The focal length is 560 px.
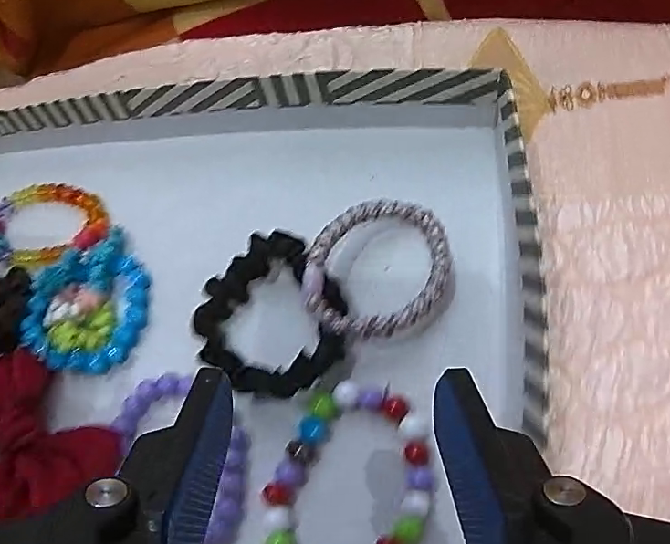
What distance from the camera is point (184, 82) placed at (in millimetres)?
263

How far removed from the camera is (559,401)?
0.627ft

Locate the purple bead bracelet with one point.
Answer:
[160,407]

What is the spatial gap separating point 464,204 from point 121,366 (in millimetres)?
158

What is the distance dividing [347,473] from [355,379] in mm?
35

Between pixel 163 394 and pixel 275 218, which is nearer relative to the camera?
pixel 163 394

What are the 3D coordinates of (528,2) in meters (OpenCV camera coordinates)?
(0.099, -0.135, 0.249)

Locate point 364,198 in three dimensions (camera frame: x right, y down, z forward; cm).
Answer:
(1.3, -3.1, 23.9)

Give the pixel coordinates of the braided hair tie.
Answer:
(383, 270)

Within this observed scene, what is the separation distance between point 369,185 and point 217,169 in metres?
0.074

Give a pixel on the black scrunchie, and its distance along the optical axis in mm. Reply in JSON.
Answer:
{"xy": [269, 316], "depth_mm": 222}

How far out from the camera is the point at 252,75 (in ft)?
0.844

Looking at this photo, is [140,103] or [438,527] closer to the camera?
[438,527]

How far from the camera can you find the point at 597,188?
225 millimetres

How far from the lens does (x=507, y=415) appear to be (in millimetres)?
184

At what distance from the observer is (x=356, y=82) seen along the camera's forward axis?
0.230 meters

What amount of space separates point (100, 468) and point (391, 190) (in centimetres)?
16.3

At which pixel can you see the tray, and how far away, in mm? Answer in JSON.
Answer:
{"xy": [516, 151], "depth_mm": 199}

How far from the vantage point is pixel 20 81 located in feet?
1.153

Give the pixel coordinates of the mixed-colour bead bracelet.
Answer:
(347, 485)

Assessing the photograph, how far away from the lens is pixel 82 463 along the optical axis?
0.189 meters

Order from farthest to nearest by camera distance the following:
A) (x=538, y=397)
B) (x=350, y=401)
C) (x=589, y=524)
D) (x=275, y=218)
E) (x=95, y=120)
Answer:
(x=95, y=120) → (x=275, y=218) → (x=350, y=401) → (x=538, y=397) → (x=589, y=524)
